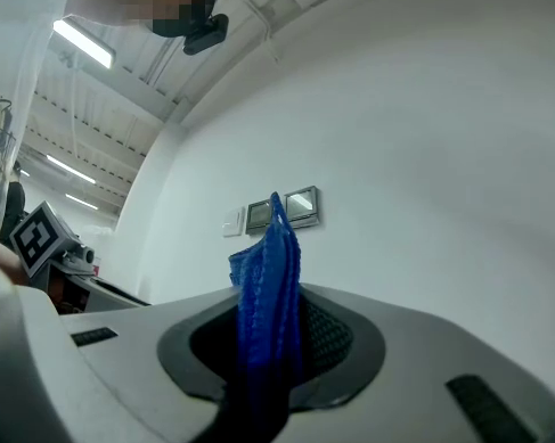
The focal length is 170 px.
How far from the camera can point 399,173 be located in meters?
0.246

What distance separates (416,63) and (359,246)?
19.81 inches

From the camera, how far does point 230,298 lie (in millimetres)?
85

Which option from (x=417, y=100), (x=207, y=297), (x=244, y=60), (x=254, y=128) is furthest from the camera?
(x=244, y=60)

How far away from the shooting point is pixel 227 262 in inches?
19.56

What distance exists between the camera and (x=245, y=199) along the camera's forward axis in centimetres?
51.8

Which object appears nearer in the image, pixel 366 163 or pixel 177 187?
pixel 366 163

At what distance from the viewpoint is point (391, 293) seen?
0.666 ft

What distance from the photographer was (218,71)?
1.298 metres

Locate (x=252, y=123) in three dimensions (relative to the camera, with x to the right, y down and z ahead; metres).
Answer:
(-0.110, -0.415, 0.657)

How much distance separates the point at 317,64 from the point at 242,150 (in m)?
0.486

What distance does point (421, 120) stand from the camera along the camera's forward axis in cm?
23.3

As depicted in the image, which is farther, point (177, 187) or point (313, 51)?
point (177, 187)

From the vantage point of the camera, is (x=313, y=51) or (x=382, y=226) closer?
(x=382, y=226)

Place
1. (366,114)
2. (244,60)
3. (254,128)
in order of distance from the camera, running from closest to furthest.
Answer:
(366,114)
(254,128)
(244,60)

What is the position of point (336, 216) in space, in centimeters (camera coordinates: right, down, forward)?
(10.9, -0.7, 30.5)

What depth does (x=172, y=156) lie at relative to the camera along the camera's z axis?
1460mm

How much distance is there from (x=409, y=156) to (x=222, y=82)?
146.3 cm

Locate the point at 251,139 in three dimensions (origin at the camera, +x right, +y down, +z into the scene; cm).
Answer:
(-10.4, -31.6, 61.6)

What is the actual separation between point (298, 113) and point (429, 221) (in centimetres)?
48.8

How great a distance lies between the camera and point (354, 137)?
1.092 feet

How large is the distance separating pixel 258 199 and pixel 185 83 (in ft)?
6.441

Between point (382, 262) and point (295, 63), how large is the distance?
931 millimetres
